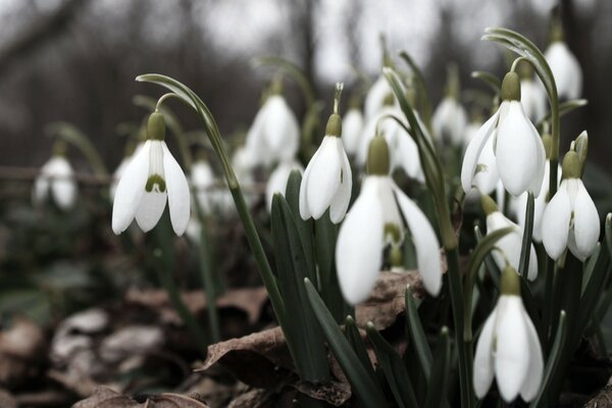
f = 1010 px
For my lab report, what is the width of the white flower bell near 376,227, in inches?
Around 0.7 in.

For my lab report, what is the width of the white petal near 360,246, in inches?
Around 0.3 in.

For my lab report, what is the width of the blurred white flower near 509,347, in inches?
Around 0.5 in.

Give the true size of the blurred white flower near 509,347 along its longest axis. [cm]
Around 2.6 cm.

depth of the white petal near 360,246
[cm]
Around 18.6 cm.

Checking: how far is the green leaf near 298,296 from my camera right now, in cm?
Around 24.2 cm.

